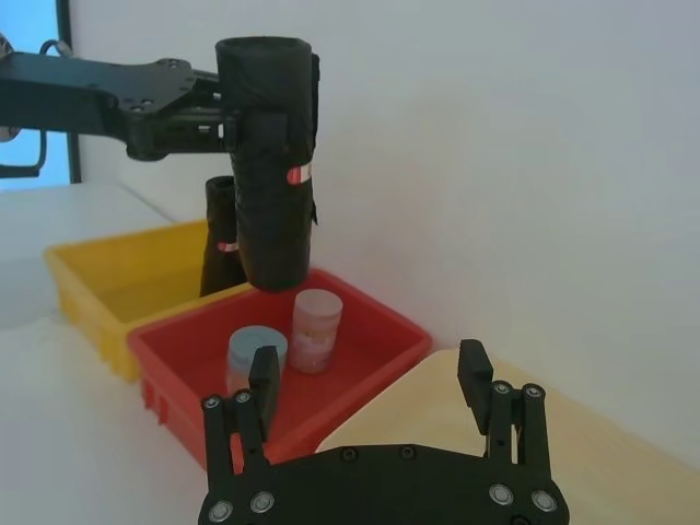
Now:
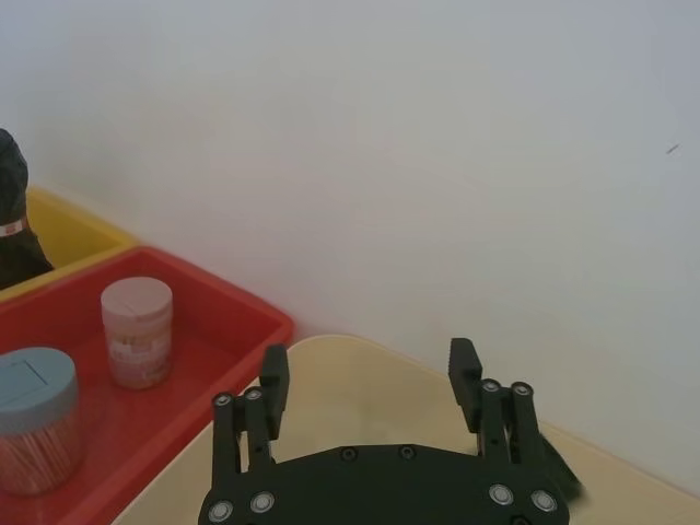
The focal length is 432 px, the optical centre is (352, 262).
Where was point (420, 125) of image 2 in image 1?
[555, 190]
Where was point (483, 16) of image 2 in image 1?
[613, 115]
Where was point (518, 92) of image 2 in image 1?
[639, 170]
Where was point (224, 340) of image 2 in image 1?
[370, 348]
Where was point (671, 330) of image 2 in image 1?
out of view
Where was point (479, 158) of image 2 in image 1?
[603, 218]
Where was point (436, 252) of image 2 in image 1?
[561, 290]
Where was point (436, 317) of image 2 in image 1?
[556, 346]
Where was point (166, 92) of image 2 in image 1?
[354, 156]
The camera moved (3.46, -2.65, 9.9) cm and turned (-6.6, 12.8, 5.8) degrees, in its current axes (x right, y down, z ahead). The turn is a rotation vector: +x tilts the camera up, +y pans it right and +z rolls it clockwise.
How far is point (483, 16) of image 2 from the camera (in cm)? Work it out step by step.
Same point in image 1: (613, 115)
Lens distortion: small
With the camera's turn undone = (613, 115) rotated by (6.6, -12.8, -5.8) degrees = (487, 55)
Disparity in y = 55 - 16 = 39 px
Pixels from centre = 55 - 262 = -207 px
Depth = (focal length * move down - pixels from centre * move ahead) / disparity = (432 * (-2.65) - (-207) * 9.9) / 39 = (-1144.8 - (-2049.3)) / 39 = 904.5 / 39 = 23.2 cm
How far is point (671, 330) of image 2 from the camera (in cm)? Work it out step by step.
Same point in image 1: out of view, so can't triangulate
Estimated depth ~ 25.3 cm
